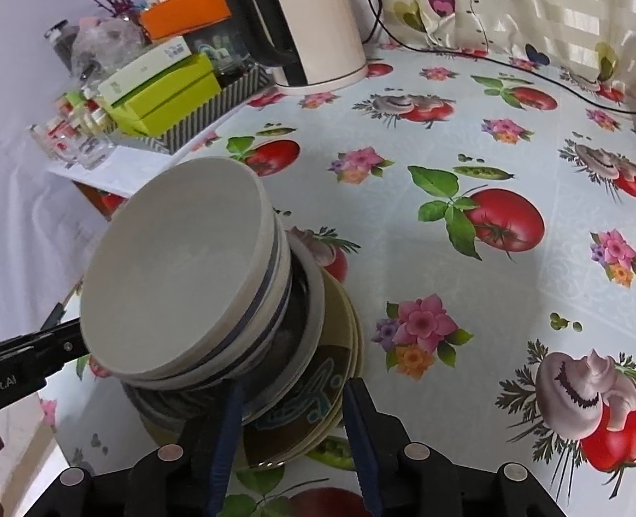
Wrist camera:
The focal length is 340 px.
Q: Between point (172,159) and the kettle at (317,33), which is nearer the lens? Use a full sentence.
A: Between point (172,159) and the kettle at (317,33), the nearer to the camera turns out to be the kettle at (317,33).
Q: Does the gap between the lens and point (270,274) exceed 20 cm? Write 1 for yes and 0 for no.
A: 0
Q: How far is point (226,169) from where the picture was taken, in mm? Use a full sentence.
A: Measured from the camera, point (226,169) is 148 mm away.
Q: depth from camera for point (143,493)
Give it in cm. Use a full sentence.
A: Seen from the camera, point (143,493) lies at a depth of 5.2 cm.
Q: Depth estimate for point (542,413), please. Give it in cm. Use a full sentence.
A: From the viewpoint of this photo, point (542,413) is 14.5 cm away.
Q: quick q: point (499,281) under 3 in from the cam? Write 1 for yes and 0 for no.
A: 0
